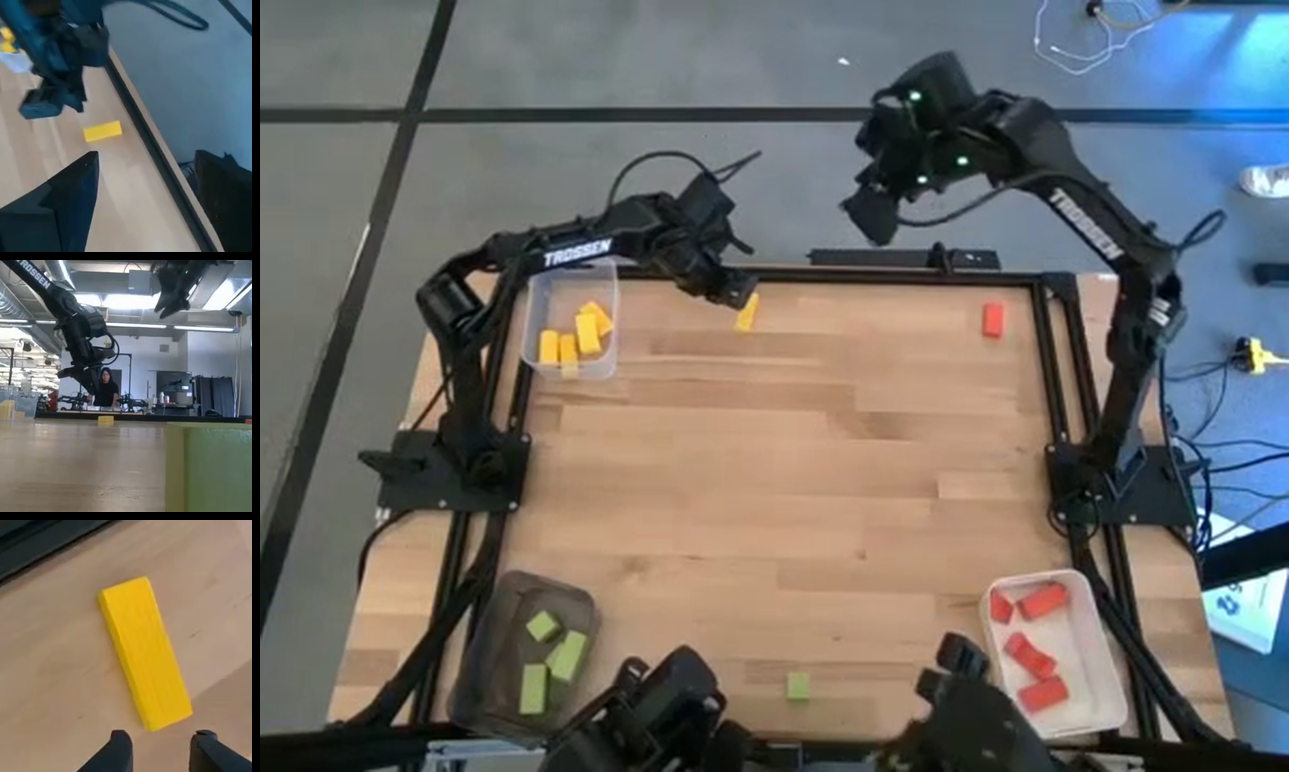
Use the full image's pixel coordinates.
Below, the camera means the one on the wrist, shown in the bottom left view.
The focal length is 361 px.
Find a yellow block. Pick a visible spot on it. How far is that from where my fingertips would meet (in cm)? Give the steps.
Where the fingertips would meet: pixel (156, 749), depth ~ 11.0 cm
Yellow block: pixel (144, 650), depth ~ 17.4 cm
Forward = object depth - fingertip depth = 17.4 - 11.0 = 6.4 cm
Right of the fingertips ~ 0.0 cm
Down from the fingertips ~ -3.7 cm
Distance = sqrt(forward**2 + right**2 + down**2) = sqrt(6.4**2 + 0.0**2 + (-3.7)**2) = 7.4 cm
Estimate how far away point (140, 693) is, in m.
0.175
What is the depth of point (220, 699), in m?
0.201
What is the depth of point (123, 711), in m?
0.184
